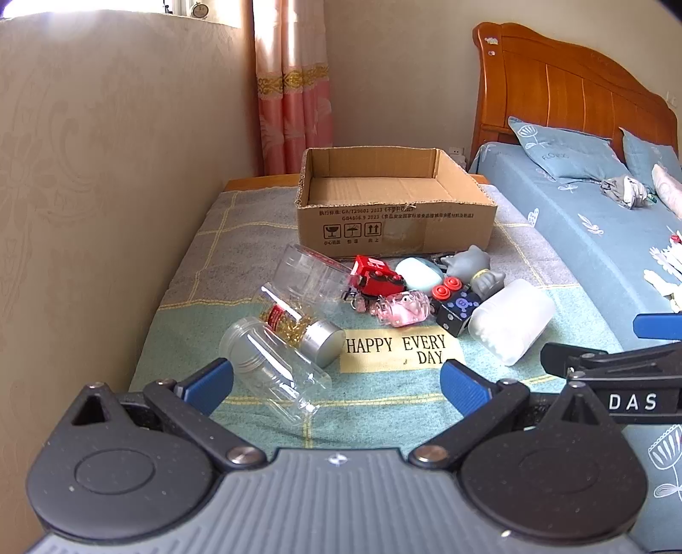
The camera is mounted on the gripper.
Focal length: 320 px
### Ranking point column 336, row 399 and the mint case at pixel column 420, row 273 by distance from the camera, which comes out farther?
The mint case at pixel column 420, row 273.

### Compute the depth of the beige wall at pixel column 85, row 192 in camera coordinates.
About 22 cm.

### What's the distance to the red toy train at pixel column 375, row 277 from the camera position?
About 32 cm.

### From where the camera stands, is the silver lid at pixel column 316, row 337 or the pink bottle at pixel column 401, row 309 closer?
The silver lid.

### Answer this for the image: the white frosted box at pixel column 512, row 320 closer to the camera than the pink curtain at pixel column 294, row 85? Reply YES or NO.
YES.

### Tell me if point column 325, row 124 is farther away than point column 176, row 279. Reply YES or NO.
YES.

